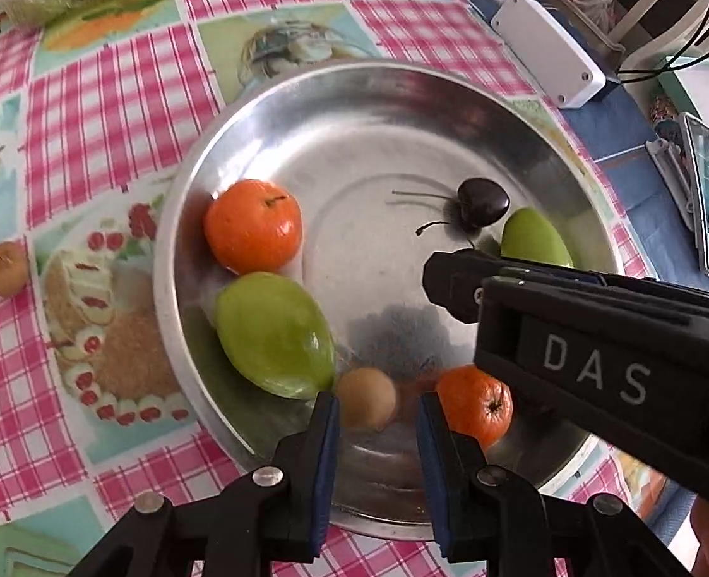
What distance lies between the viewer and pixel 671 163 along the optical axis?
30.0cm

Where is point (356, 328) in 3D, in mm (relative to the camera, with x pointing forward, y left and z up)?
(174, -1, -18)

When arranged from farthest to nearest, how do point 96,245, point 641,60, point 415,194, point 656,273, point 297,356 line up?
point 641,60
point 656,273
point 415,194
point 96,245
point 297,356

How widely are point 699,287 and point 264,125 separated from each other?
0.39 meters

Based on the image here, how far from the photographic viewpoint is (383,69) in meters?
0.19

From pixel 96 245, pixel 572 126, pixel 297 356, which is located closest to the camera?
pixel 297 356

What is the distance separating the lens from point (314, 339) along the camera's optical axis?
139 mm

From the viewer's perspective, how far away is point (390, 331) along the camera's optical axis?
178 millimetres

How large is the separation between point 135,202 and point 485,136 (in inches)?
7.86

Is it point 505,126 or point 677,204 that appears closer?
point 505,126

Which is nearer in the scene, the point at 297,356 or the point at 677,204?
the point at 297,356

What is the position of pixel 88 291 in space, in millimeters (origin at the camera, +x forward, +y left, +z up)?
(149, 123, 0)

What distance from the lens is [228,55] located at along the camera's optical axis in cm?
20.7

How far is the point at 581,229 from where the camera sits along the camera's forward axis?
0.20m

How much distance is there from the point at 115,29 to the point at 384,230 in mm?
248

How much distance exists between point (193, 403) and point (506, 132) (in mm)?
218

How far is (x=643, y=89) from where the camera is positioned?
0.36 m

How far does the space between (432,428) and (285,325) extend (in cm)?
6.4

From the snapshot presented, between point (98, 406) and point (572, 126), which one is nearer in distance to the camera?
point (98, 406)

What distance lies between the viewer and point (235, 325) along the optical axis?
13.2 centimetres

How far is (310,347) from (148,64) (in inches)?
8.23

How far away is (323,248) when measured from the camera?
182 mm

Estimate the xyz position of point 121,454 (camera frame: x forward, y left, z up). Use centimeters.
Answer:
(13.2, 10.0, -6.9)
